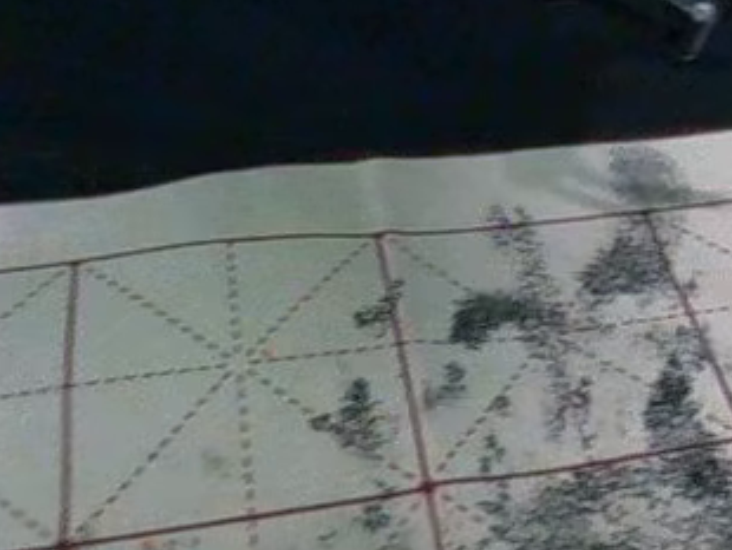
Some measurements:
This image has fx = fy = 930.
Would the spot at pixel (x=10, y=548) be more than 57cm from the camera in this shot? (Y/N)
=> N
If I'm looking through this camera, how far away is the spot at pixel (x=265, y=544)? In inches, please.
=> Around 9.9in
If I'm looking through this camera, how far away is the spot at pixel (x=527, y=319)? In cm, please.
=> Around 30.0cm
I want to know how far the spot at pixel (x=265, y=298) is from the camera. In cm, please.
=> Around 30.9cm
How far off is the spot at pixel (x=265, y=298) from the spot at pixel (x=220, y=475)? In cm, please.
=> Around 6.5cm
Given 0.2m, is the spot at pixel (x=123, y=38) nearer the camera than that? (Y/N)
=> N
